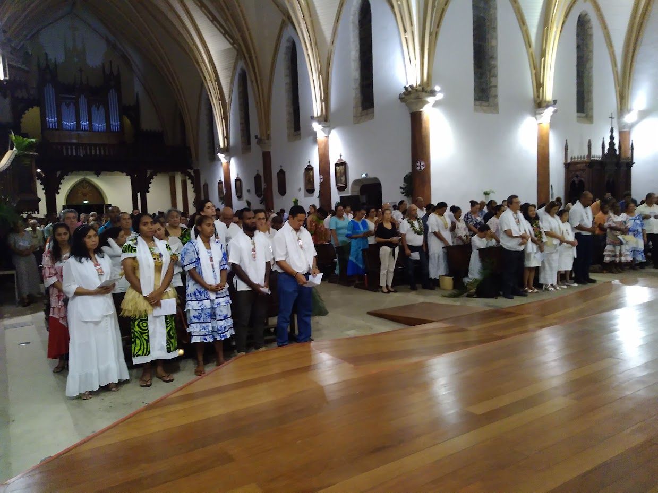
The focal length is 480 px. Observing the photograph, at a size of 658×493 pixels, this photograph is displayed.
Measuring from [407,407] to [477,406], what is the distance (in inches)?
15.1

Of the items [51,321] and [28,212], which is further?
[28,212]

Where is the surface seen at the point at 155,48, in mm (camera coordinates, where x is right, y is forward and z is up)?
(-7908, 21984, 9044)

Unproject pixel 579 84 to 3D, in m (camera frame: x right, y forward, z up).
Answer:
(8.32, 16.06, 5.39)

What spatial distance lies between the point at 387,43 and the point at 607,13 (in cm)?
840

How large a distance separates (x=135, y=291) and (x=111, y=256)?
3.90ft

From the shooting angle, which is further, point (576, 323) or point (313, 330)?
point (313, 330)

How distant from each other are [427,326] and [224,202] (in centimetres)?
1777

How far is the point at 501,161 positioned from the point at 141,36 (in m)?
17.3

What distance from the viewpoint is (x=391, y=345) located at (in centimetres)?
425

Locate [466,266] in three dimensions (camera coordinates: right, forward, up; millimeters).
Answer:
(2401, 8461, -354)

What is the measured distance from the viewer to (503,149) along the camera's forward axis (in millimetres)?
13734

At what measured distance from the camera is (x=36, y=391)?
4.43m

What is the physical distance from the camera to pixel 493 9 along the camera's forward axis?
13359mm

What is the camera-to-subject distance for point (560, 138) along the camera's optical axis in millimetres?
14922

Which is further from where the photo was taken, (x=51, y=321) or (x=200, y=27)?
(x=200, y=27)

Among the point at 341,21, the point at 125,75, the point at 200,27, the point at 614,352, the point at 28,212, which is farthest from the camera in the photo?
the point at 125,75

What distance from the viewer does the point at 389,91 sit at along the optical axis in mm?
12891

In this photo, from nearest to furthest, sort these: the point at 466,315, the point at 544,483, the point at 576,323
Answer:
1. the point at 544,483
2. the point at 576,323
3. the point at 466,315

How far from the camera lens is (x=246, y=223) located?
5340 mm

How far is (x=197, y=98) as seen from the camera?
75.9 feet

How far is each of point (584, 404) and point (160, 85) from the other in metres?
25.6

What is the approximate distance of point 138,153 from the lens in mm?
21984
